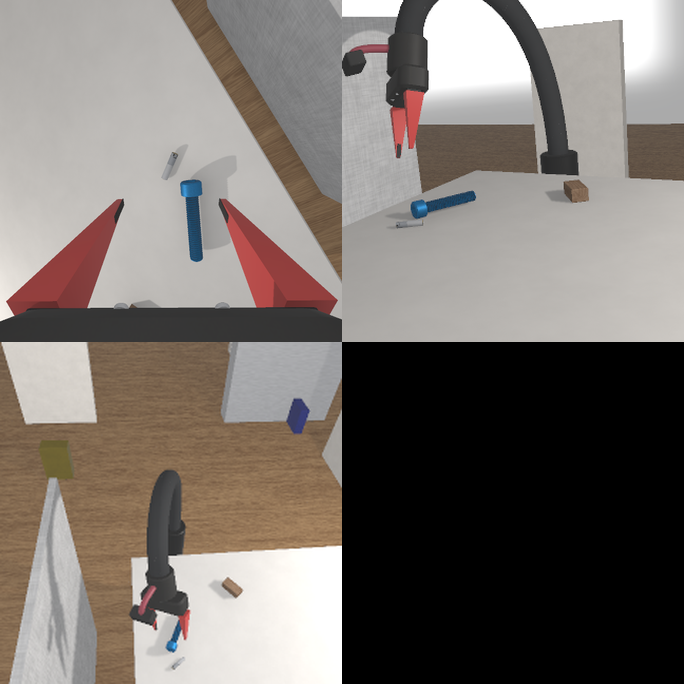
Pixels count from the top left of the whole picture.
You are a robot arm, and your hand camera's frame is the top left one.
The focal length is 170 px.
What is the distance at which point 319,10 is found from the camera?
27.4cm

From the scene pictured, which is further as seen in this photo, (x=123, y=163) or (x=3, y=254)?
(x=3, y=254)

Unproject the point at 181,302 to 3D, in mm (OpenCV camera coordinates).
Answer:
(19, 228, 301)

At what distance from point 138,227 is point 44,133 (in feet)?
0.88

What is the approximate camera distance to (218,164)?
25.0 centimetres

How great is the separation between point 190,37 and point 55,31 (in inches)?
9.80

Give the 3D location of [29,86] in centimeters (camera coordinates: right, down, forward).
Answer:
(-28.2, -16.8, 34.5)

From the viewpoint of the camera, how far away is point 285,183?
762 mm

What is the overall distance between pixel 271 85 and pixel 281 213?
0.54 meters

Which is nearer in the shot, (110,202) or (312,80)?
(110,202)

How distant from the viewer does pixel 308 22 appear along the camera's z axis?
306 mm

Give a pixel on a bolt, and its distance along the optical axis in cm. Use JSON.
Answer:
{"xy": [193, 217], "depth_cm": 24.9}

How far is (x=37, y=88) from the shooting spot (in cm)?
33.8

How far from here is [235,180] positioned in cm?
24.6

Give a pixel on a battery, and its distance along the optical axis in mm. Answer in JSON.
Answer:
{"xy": [169, 166], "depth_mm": 263}

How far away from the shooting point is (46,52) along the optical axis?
1.049ft

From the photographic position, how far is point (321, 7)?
268mm

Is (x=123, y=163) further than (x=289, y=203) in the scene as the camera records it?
Yes

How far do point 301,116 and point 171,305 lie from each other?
0.60 meters
